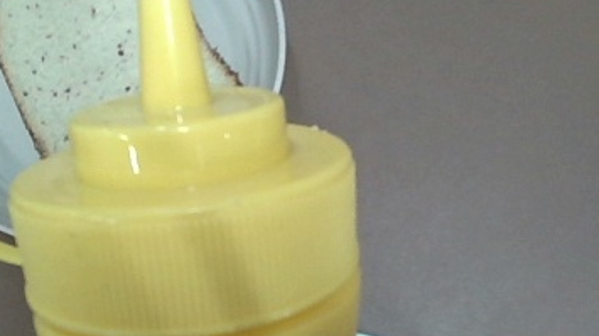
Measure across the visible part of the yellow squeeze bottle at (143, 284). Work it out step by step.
Physical span ≈ 5.4 cm
Edges: (26, 284), (358, 284)
Apparent span = 358 - 26 = 332 px
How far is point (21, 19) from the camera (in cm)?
34.2
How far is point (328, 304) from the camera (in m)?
0.106
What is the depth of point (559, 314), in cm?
32.3
